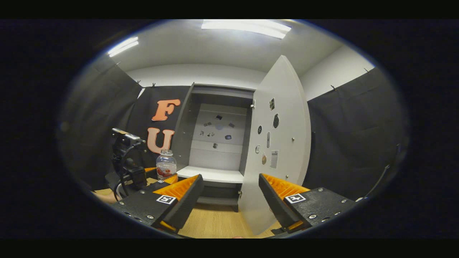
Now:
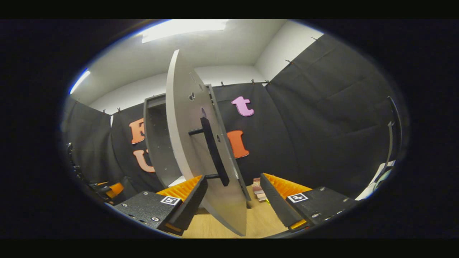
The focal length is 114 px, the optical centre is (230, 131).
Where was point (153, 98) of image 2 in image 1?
[202, 85]
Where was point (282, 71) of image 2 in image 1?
[323, 95]
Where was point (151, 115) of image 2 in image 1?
[191, 100]
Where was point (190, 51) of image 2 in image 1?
[244, 51]
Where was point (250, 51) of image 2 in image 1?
[296, 67]
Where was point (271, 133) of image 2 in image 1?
hidden
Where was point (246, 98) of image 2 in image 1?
hidden
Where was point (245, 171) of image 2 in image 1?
hidden
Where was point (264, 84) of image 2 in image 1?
hidden
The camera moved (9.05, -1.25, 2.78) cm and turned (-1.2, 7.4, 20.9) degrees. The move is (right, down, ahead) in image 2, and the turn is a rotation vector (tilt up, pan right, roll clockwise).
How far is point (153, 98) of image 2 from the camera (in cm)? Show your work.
Match in image 1: (202, 85)
Lens distortion: too large to triangulate
Depth ≈ 54.0 cm
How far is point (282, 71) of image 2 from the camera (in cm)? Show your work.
Match in image 1: (323, 95)
Lens distortion: too large to triangulate
Depth ≈ 98.4 cm
